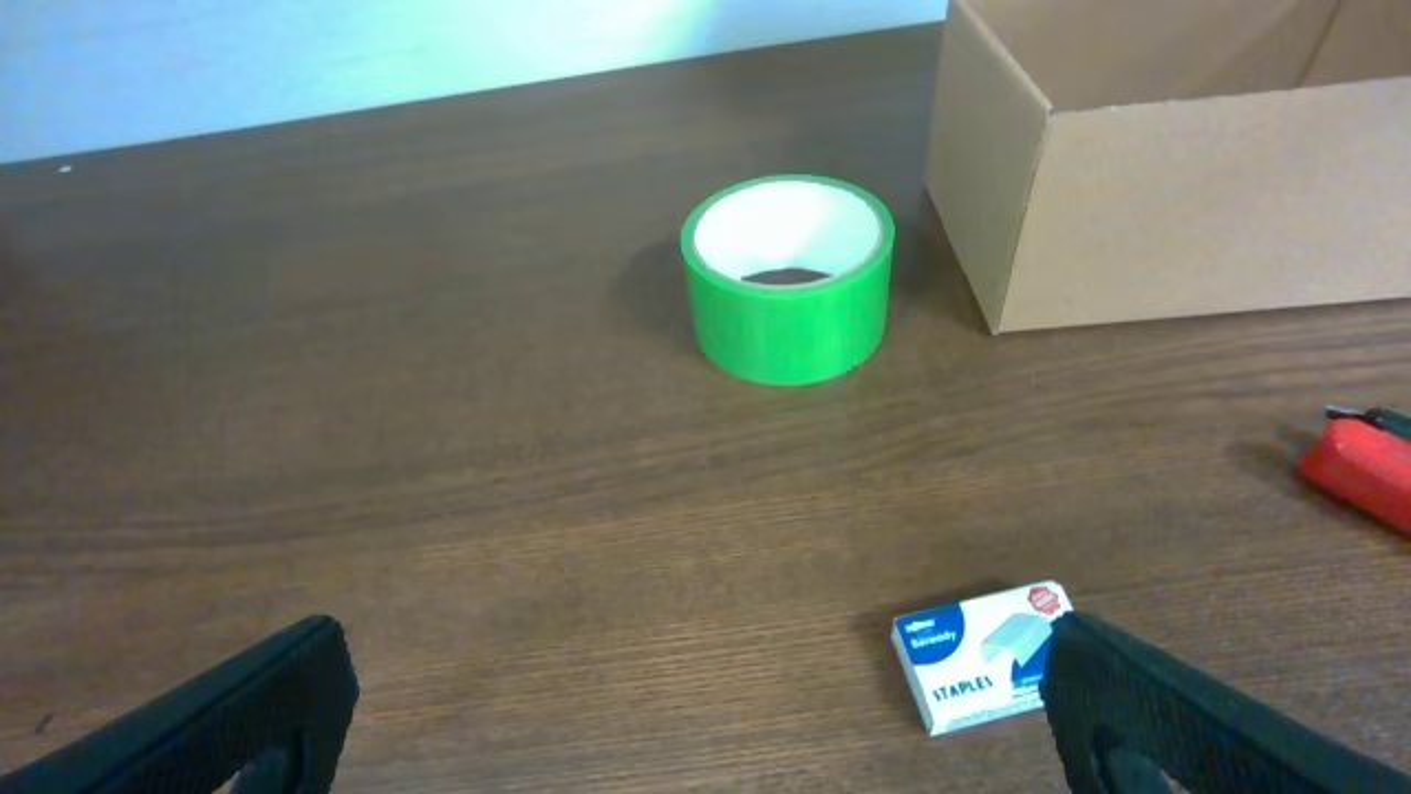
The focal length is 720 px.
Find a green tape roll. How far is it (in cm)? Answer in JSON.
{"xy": [790, 234], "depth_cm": 34.8}
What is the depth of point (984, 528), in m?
0.252
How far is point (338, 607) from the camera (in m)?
0.258
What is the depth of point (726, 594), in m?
0.245
